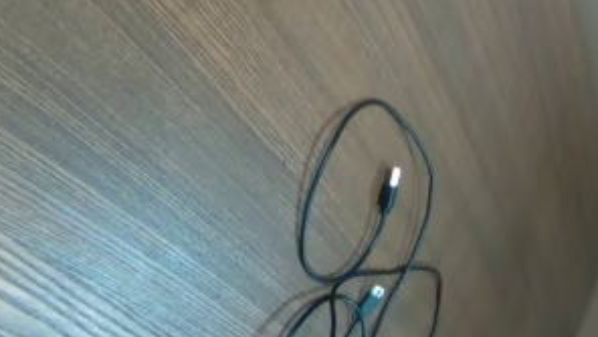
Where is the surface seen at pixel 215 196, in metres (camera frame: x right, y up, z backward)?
(-0.046, -0.015, -0.354)

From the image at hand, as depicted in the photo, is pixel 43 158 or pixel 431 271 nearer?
pixel 43 158

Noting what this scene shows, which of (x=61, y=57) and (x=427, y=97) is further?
(x=427, y=97)

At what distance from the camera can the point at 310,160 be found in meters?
0.419

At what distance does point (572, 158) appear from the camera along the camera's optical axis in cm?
86.1

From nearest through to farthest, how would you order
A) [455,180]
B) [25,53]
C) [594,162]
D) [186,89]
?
[25,53] < [186,89] < [455,180] < [594,162]

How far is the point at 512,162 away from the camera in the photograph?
2.301 feet

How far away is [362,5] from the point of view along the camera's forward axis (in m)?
0.428

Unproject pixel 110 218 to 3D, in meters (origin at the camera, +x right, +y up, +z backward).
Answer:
(-0.089, -0.024, -0.298)

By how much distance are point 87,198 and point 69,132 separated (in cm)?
3.3

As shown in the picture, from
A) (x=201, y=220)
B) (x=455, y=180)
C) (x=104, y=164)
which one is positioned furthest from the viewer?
(x=455, y=180)

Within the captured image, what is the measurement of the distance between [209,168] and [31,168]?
0.108 metres

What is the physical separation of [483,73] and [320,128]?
0.239 meters

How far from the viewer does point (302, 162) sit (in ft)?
1.349

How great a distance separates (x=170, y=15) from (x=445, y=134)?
1.051 ft

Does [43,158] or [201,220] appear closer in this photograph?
[43,158]

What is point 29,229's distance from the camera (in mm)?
264

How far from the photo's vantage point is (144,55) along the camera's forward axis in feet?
0.965

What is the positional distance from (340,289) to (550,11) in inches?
15.34

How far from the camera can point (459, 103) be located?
0.574 metres

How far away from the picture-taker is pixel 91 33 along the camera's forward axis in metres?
0.269

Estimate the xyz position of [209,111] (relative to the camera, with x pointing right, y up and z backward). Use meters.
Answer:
(-0.047, 0.029, -0.337)

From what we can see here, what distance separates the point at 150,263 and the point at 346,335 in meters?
0.222
